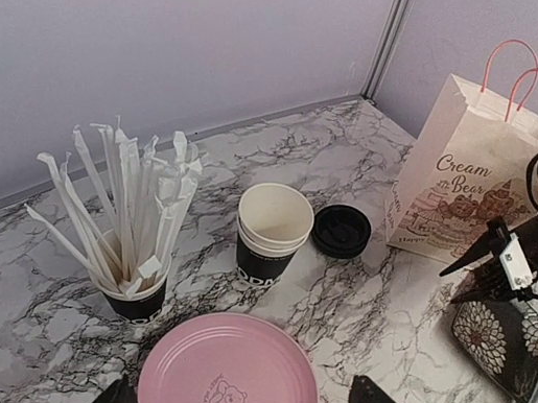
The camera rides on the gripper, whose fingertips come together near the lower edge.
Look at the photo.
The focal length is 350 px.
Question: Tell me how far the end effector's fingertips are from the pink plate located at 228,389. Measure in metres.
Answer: 0.312 metres.

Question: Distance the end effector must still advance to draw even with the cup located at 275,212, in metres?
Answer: That'd be 0.331 metres.

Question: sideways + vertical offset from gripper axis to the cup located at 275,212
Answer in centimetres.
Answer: It's 4.3 centimetres to the right and 9.0 centimetres down.

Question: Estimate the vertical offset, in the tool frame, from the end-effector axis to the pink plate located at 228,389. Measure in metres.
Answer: Shift 0.247 metres down.

